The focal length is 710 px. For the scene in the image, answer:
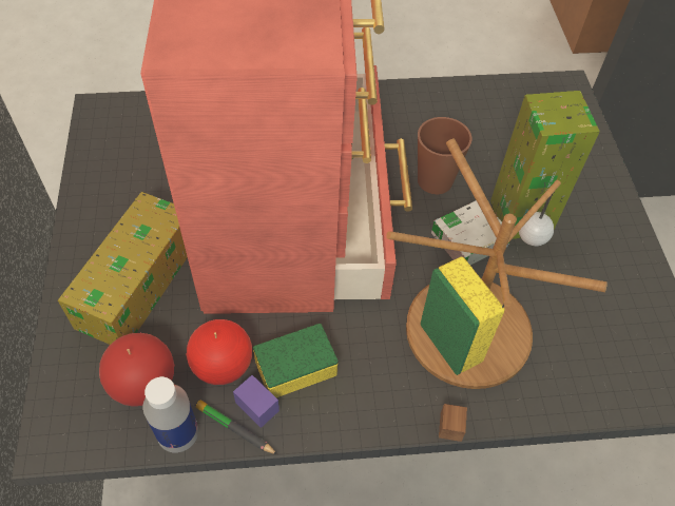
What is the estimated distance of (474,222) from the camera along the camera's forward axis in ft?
3.176

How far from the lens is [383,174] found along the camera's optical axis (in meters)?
0.929

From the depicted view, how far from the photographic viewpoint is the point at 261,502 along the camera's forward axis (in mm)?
1591

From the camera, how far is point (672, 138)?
192.5 centimetres

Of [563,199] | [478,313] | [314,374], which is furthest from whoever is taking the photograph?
[563,199]

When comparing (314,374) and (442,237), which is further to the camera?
(442,237)

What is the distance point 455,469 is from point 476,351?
0.997 meters

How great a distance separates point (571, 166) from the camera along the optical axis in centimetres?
87.6

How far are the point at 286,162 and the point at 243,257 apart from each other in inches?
6.64

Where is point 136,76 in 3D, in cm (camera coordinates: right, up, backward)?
(-67.8, 59.6, -238.0)

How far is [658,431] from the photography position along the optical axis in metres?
0.855

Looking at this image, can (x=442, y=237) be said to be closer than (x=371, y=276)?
No

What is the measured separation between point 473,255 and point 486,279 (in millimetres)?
153

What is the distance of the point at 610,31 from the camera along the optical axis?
243.5 centimetres

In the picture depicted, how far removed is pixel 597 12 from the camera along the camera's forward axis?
2364 mm

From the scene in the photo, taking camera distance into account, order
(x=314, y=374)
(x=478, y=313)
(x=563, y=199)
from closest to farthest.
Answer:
(x=478, y=313) → (x=314, y=374) → (x=563, y=199)

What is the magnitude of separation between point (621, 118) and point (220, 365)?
1431mm

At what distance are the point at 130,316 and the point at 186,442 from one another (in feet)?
0.560

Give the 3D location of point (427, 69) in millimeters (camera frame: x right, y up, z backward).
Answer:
(309, 632, -2440)

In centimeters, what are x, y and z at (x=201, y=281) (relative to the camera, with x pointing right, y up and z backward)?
(-16.3, -3.5, -84.8)

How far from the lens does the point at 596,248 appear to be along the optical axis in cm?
98.7

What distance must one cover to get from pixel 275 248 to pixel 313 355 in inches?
5.49
